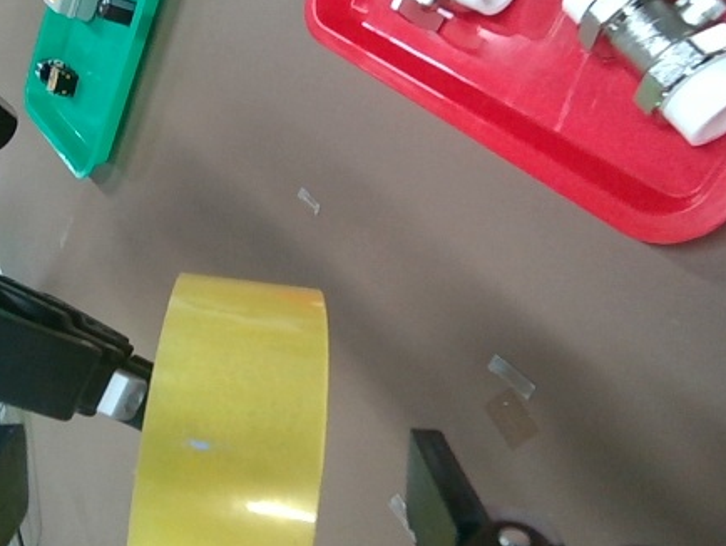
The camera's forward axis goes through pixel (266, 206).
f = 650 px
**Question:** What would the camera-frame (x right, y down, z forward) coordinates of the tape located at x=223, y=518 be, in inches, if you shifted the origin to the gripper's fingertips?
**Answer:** [-0.1, 1.2, 1.0]

